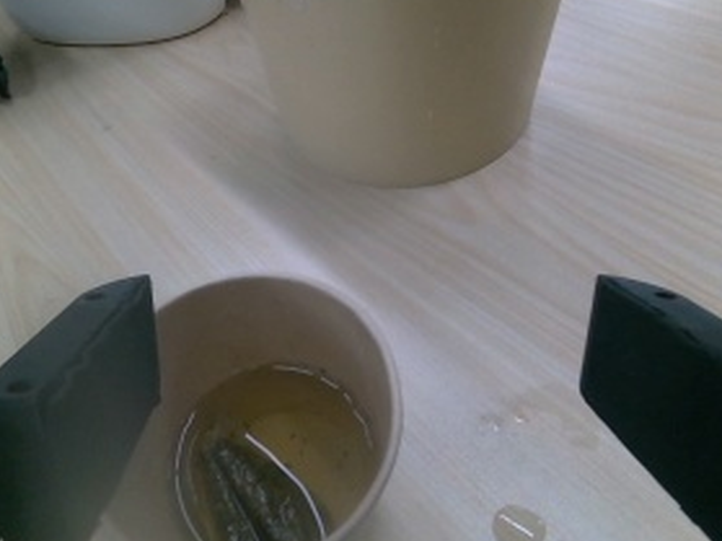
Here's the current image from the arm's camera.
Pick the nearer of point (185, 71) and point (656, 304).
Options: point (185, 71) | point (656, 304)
point (656, 304)
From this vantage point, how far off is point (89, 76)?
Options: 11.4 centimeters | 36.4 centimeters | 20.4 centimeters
36.4 centimeters
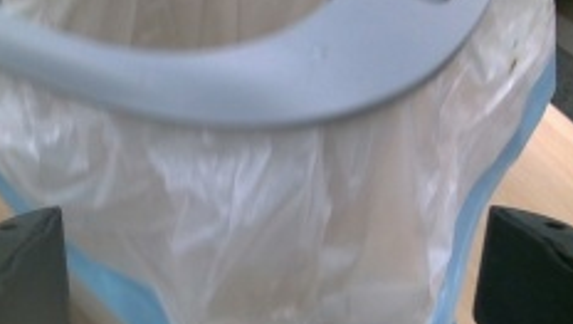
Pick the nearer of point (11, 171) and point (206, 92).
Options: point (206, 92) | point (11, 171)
point (206, 92)
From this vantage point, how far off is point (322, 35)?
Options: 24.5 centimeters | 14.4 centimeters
14.4 centimeters
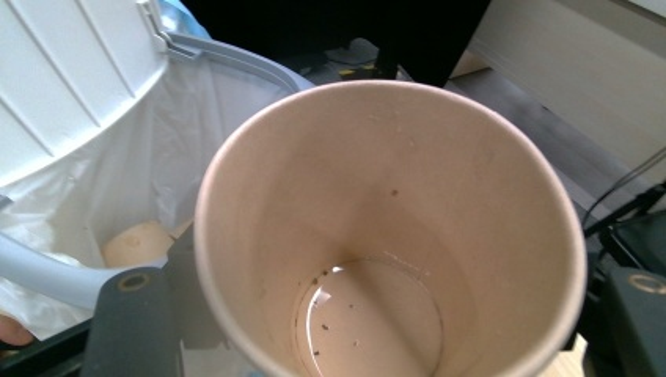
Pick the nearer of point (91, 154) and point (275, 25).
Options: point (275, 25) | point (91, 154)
point (91, 154)
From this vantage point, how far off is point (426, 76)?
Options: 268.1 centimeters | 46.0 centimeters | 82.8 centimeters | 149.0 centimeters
149.0 centimeters
